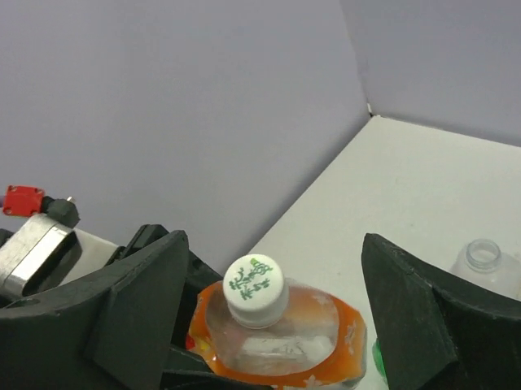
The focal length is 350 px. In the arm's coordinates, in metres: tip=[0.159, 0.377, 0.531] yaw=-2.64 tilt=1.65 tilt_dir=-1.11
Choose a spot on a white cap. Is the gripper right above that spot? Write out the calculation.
White cap: at (256, 286)
Going straight down, the gripper lands at: (326, 314)
Offset right in the image ≈ -0.021 m
Offset up in the image ≈ -0.005 m (measured in the arm's xy plane; from this camera angle, the point appears above the landing spot)
Image right, in the arm's axes = (cos(yaw), sin(yaw)) = (cos(-2.64), sin(-2.64)) = (-0.877, -0.481)
Image up, in the arm's axes = (-sin(yaw), cos(yaw)) = (0.481, -0.877)
Move = offset right × image right + offset up × image up = -0.021 × (-0.877, -0.481) + (-0.005) × (0.481, -0.877) = (0.016, 0.014) m
Target = tip + move = (0.159, 0.377) + (0.016, 0.014) = (0.175, 0.391) m
Distance to move = √(0.016² + 0.014²) = 0.021 m
Lined up (within 0.02 m)? 0.021 ≥ 0.02, so no
